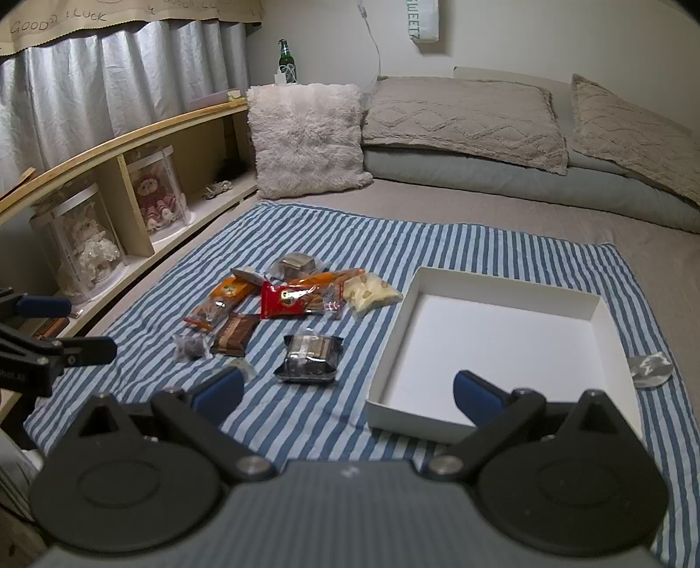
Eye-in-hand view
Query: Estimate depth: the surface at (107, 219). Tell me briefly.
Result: Maybe 56.3 cm.
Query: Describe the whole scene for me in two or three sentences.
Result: A blue and white striped cloth is spread over a bed, with several packaged snacks and a shallow white tray lying on it. Pillows and a fluffy cushion rest at the head of the bed, and a wooden shelf holding dolls in clear cases runs along the left side. Black robot gripper parts with blue pads can be seen at the bottom and left edge.
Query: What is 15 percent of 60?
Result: 15 percent of 60 is 9.
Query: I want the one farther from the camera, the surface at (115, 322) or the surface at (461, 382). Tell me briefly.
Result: The more distant is the surface at (115, 322).
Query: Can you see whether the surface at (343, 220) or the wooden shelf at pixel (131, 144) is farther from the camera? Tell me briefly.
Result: The surface at (343, 220) is the farther one.
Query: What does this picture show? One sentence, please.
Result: It shows a robot's view of a bed where wrapped snacks and a white tray sit on a striped cloth.
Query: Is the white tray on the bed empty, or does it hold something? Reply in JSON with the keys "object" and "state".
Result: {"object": "white tray", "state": "empty"}
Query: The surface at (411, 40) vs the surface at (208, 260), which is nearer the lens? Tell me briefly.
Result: Pretty sure it's the surface at (208, 260).
